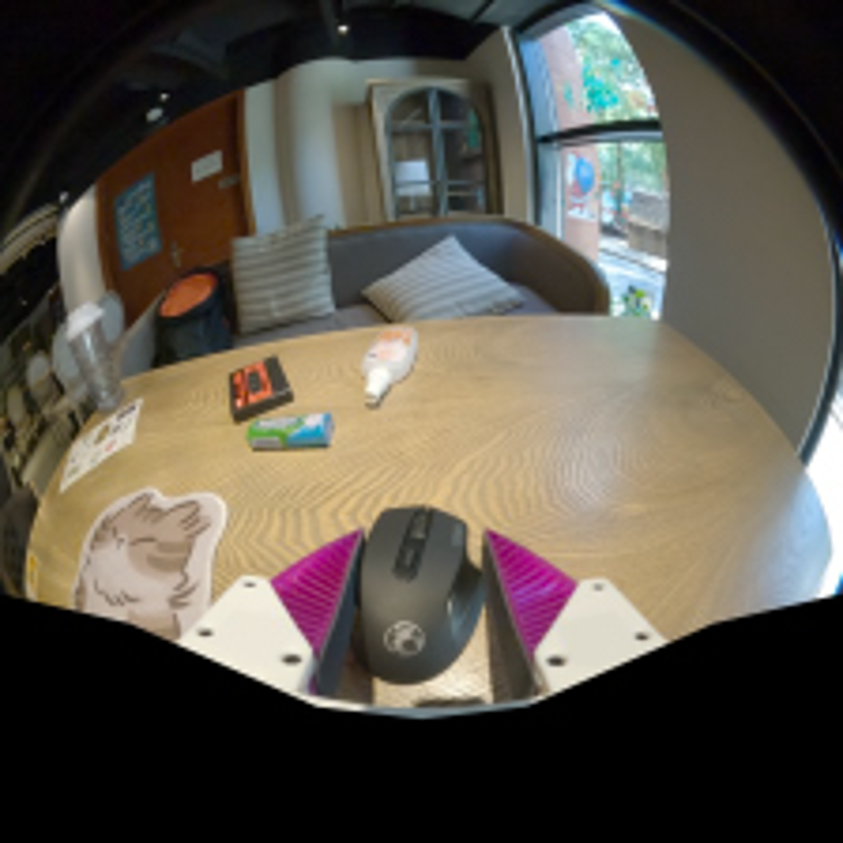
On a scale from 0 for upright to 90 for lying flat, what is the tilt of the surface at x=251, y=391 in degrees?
89

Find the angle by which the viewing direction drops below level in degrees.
38

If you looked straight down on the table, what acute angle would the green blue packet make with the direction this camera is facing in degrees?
89

